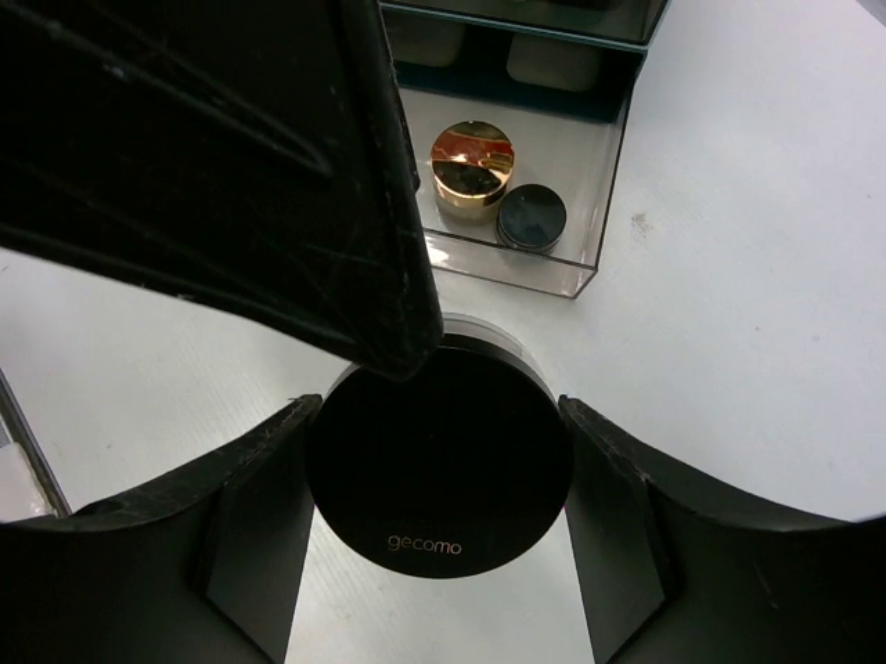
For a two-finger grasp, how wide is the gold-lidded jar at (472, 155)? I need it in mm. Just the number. 51
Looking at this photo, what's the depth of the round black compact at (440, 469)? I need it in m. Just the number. 0.126
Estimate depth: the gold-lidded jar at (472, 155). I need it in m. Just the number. 0.353
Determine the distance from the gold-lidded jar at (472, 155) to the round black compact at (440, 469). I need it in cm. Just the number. 27.1
